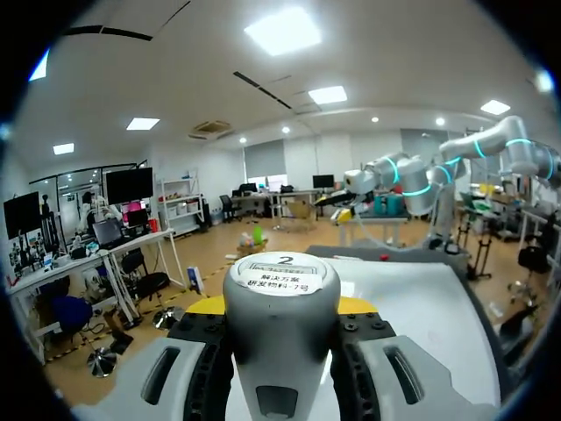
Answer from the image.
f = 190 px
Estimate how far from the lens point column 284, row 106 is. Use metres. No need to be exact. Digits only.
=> 3.19
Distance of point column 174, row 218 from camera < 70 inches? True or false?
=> false
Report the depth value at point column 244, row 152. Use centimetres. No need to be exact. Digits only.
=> 606
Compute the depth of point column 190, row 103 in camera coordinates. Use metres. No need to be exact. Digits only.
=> 2.40
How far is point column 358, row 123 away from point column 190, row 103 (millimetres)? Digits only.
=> 3828
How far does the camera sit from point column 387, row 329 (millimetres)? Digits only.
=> 62
